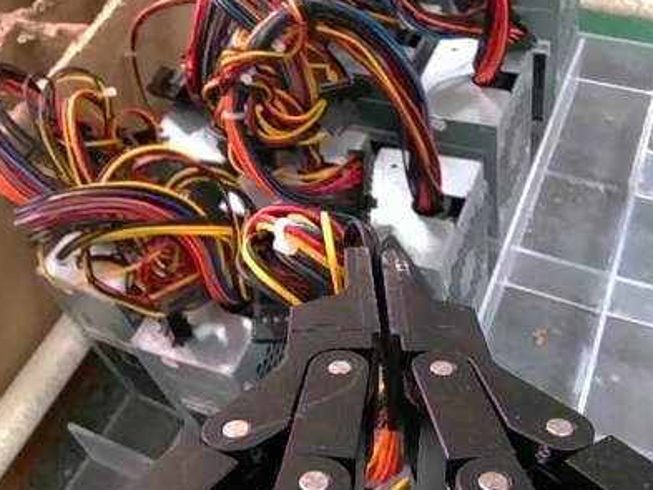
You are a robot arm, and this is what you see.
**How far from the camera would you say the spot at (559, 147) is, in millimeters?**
630mm

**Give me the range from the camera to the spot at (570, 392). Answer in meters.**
0.491m

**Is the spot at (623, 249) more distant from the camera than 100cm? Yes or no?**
no

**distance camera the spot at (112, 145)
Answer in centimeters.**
44.0cm

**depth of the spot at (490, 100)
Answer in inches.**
18.7in

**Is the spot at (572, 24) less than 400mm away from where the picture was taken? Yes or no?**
no

